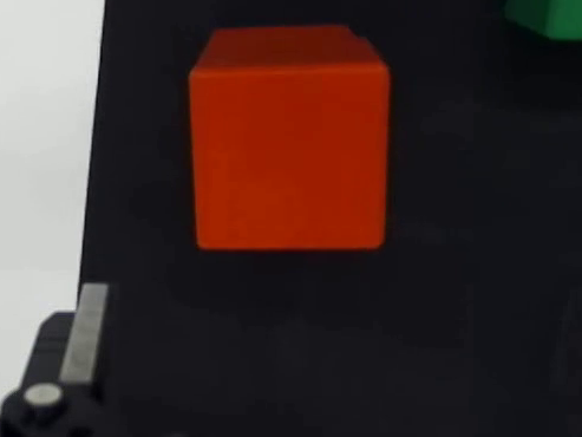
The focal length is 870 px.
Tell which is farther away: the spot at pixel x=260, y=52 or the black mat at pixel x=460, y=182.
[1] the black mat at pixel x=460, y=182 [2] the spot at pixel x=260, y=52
[1]
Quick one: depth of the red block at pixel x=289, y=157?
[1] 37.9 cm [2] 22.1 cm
[2]
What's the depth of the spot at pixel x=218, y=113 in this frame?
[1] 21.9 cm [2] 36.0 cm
[1]
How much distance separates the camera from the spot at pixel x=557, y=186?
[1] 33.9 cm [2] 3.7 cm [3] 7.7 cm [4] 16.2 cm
[1]
